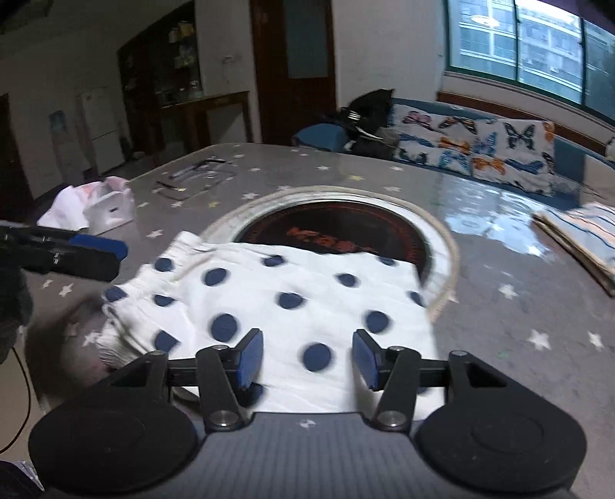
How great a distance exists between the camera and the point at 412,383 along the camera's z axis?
71 mm

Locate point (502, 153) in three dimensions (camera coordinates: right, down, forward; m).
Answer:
(1.184, -0.673, 1.331)

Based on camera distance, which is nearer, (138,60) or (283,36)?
(283,36)

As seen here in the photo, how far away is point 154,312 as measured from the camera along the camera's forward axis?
0.594 ft

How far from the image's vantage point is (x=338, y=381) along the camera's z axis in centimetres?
15.3

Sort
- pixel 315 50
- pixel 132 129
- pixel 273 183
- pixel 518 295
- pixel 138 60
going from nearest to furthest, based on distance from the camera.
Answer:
pixel 518 295
pixel 273 183
pixel 315 50
pixel 138 60
pixel 132 129

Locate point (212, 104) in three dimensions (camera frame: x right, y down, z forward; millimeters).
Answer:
(-836, -1423, 2154)

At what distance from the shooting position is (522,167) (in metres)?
1.280

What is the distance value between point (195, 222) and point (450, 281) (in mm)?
333

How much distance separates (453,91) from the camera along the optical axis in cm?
186.8

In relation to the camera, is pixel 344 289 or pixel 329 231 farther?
pixel 329 231

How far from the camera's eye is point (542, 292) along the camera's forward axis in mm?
230

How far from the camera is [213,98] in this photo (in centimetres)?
213.3

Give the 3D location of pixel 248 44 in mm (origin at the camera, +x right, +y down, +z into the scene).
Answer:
(-552, -2110, 2093)

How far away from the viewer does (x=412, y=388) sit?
6.8 cm

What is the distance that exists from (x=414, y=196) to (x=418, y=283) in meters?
0.207

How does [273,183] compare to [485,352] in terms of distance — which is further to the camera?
[273,183]

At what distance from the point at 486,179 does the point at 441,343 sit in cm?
162.9

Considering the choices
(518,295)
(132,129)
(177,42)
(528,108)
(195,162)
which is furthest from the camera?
(132,129)

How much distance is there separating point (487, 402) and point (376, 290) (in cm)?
16.3

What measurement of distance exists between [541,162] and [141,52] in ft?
16.416

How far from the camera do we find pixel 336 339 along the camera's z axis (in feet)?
0.576

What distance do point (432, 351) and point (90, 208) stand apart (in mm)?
496
